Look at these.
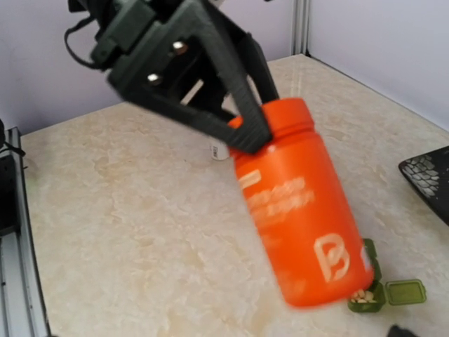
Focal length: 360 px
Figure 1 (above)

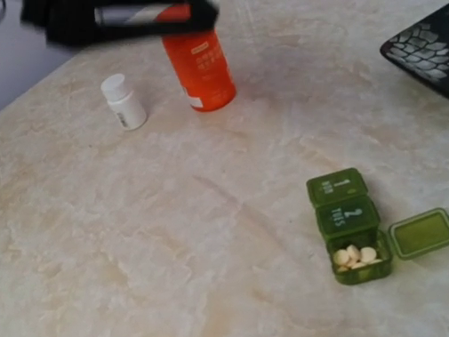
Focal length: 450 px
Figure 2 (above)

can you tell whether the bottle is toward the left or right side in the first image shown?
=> right
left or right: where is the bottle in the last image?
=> left
